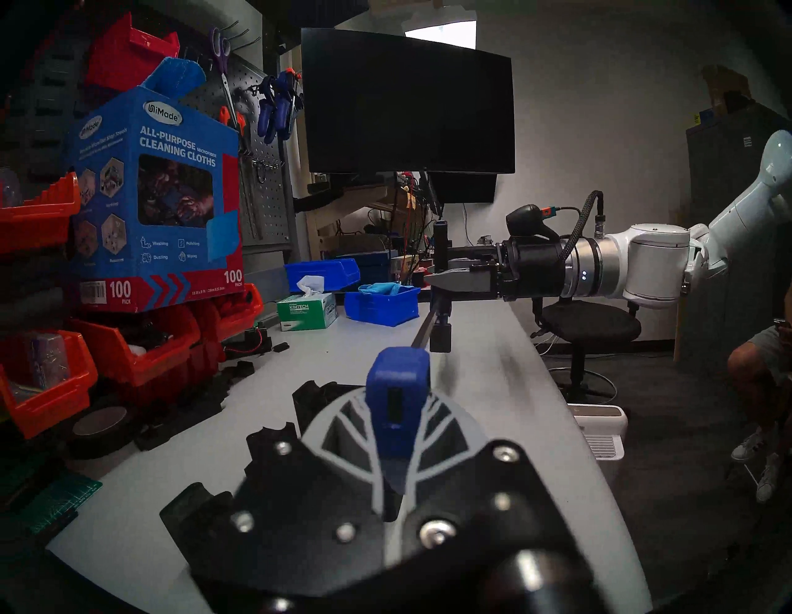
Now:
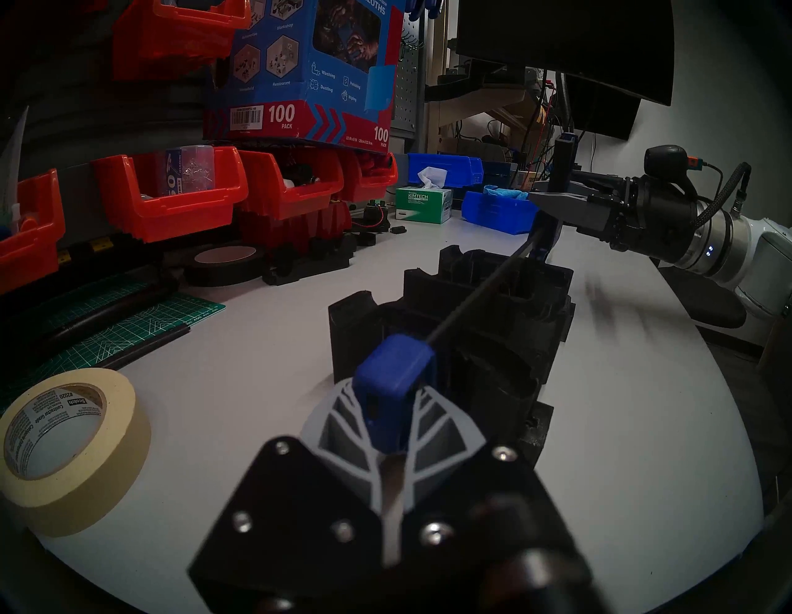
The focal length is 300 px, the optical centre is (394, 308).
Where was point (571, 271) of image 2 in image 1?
hidden
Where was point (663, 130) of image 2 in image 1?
[523, 186]
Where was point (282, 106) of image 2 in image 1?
[120, 283]
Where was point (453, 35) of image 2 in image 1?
hidden
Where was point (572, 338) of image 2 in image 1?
hidden
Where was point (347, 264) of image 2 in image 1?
[219, 408]
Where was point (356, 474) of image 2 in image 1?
on the gripper
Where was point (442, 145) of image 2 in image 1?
[324, 245]
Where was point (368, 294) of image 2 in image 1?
[200, 484]
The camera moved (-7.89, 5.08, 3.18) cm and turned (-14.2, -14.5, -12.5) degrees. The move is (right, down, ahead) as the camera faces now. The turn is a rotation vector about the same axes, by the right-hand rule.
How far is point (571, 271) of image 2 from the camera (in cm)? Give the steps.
Same point in image 1: hidden, so can't triangulate
Estimated depth ≈ 25.8 cm
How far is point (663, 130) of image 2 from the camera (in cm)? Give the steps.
Same point in image 1: (523, 186)
Lens distortion: too large to triangulate
Estimated depth ≈ 169.9 cm
